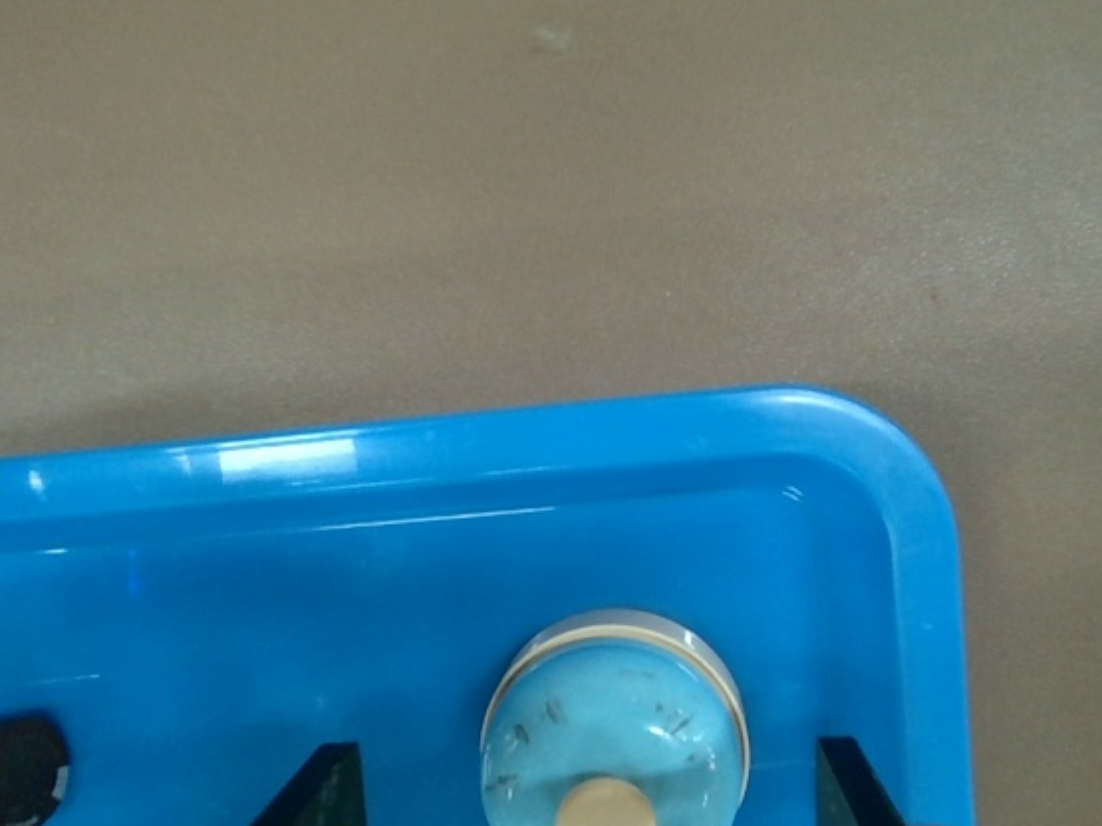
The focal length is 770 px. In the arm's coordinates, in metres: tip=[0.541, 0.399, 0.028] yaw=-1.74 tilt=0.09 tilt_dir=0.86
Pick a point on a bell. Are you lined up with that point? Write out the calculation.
Bell: at (618, 757)
Going straight down, the gripper lands at: (589, 753)
Gap right in the image ≈ 0.007 m
Gap up in the image ≈ 0.002 m
Image right, in the arm's axes = (cos(yaw), sin(yaw)) = (cos(-1.74), sin(-1.74)) = (-0.168, -0.986)
Image up, in the arm's axes = (-sin(yaw), cos(yaw)) = (0.986, -0.168)
Move = gap right × image right + gap up × image up = 0.007 × (-0.168, -0.986) + 0.002 × (0.986, -0.168) = (0.001, -0.007) m
Target = tip + move = (0.541, 0.399) + (0.001, -0.007) = (0.542, 0.392) m
Distance to move = √(0.001² + (-0.007)²) = 0.007 m
Lined up (within 0.02 m)? 0.007 < 0.02, so yes
